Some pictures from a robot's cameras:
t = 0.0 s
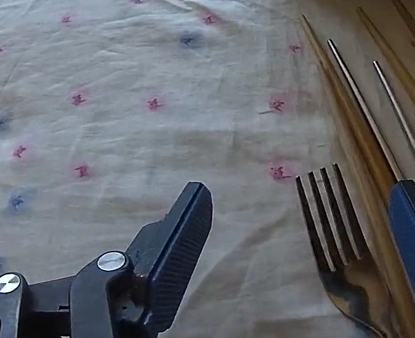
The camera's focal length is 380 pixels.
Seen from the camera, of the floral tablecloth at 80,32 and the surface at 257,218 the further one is the floral tablecloth at 80,32.
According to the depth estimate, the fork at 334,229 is 144 mm from the camera.
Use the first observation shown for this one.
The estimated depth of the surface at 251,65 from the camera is 186 mm.
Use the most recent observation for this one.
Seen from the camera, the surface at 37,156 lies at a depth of 161 mm.
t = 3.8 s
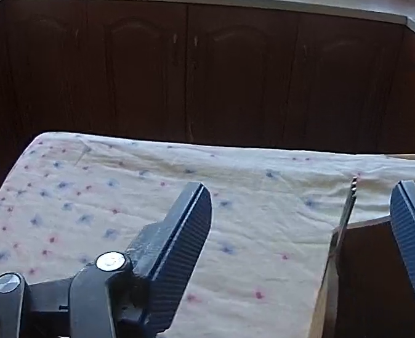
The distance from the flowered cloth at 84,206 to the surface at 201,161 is 151 mm.
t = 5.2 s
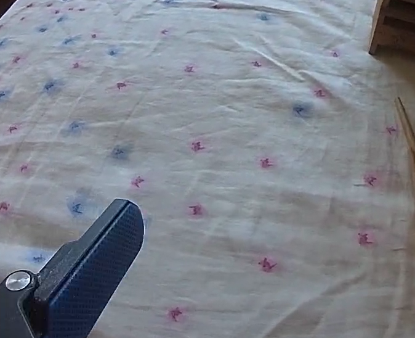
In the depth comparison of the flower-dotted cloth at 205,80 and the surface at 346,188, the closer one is the surface at 346,188.
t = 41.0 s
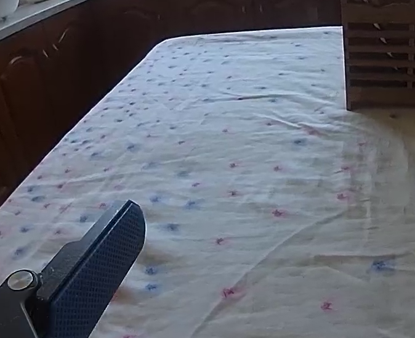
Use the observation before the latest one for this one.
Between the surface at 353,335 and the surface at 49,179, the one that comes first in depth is the surface at 353,335.
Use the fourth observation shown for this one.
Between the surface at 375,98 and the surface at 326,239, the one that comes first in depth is the surface at 326,239.
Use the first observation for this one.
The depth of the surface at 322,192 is 153 mm.
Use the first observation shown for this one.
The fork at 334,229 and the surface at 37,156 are 130 mm apart.
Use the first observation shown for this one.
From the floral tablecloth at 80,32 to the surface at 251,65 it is 100 mm.
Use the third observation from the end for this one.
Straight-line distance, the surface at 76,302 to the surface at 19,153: 1582 mm.
